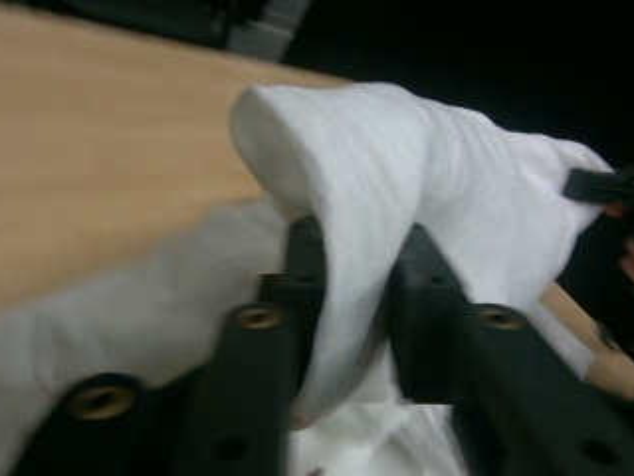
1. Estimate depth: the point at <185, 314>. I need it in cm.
Looks like 23.7 centimeters.
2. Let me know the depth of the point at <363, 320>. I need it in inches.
Its depth is about 3.6 inches.
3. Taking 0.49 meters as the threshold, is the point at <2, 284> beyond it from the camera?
No
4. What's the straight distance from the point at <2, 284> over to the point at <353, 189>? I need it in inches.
Around 7.5 inches, point to point.
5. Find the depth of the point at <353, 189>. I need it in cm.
Depth: 9.5 centimeters.
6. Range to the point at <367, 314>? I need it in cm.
Its depth is about 9.1 centimeters.
